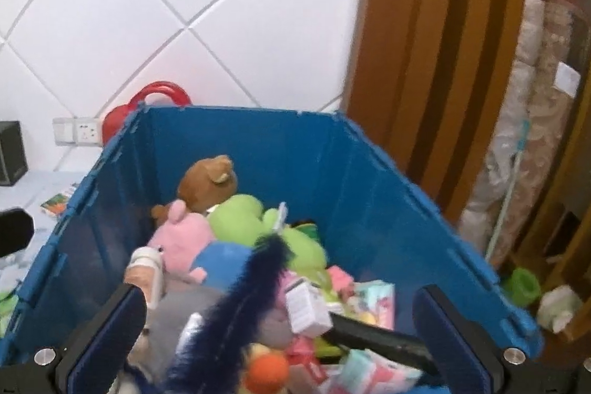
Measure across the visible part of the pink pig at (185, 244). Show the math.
Actual size ≈ 9.4 cm
Endpoints: (169, 272), (202, 215)
Apparent size = √((202 - 169)² + (272 - 215)²) = 66 px
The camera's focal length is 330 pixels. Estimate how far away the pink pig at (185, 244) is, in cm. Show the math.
Depth = focal length · actual size / apparent size = 330 · 9.4 / 66 = 47.0 cm
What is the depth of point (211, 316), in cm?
30.6
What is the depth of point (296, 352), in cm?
30.0
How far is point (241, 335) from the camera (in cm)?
29.5
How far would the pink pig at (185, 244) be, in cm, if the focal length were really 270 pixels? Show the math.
Depth = focal length · actual size / apparent size = 270 · 9.4 / 66 = 38.5 cm
